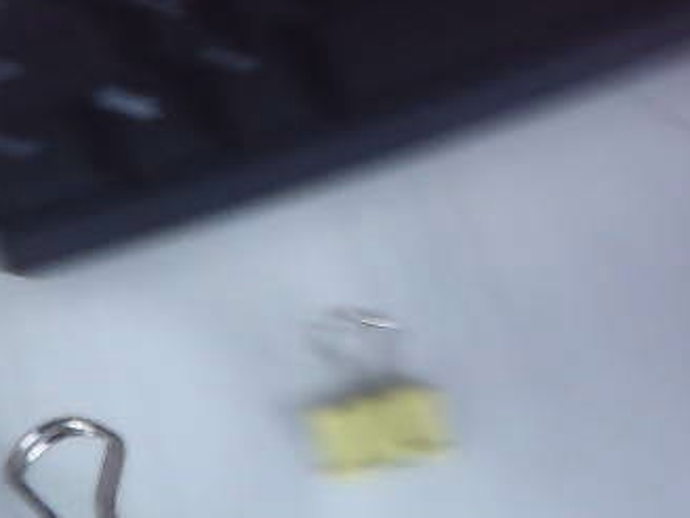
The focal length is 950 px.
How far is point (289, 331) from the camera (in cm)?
21.5
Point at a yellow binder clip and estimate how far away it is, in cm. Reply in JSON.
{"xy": [388, 420], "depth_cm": 19.8}
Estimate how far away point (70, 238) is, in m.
0.212
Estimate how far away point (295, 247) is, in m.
0.219
